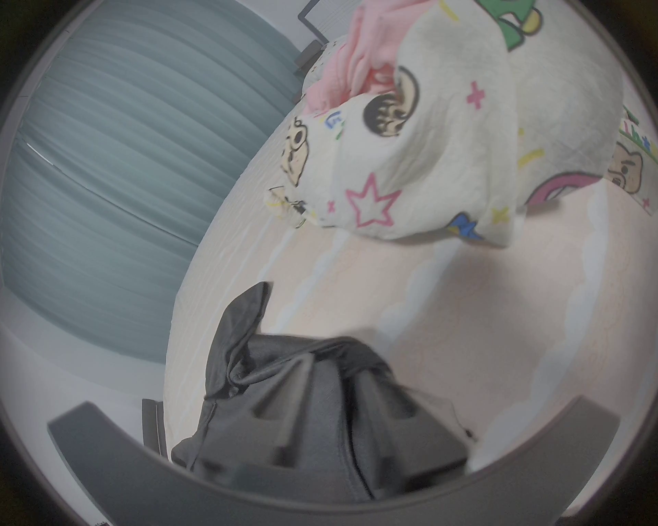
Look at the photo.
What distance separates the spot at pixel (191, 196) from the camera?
approx. 102.5 centimeters
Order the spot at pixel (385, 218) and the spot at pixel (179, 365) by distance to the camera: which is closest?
the spot at pixel (385, 218)
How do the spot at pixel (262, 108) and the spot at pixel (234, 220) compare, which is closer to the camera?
the spot at pixel (234, 220)
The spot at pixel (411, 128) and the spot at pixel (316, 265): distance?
approx. 11.9 centimeters
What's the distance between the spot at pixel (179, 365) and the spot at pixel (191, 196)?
approx. 116.0 centimeters
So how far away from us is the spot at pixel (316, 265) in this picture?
approx. 14.9 centimeters
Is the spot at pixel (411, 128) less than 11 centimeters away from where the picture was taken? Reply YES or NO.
YES
